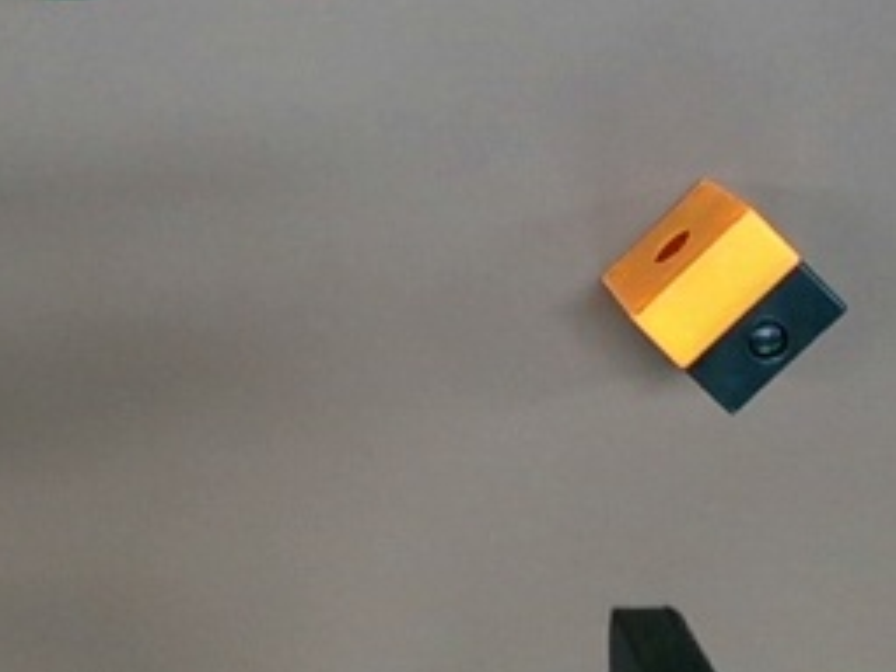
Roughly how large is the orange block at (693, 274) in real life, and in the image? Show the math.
True span ≈ 7.2 cm
Opposite edges: (638, 327), (758, 214)
Span in the image = √((758 − 638)² + (327 − 214)²) = 165 px
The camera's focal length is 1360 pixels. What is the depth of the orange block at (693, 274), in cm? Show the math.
Depth = focal length × true span ÷ span in the image = 1360 × 7.2 ÷ 165 = 59.3 cm
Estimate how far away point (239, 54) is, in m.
0.660
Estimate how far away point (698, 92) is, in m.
0.659
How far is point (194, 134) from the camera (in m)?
0.667
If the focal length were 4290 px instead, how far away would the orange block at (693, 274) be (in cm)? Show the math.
Depth = focal length × true span ÷ span in the image = 4290 × 7.2 ÷ 165 = 187.2 cm
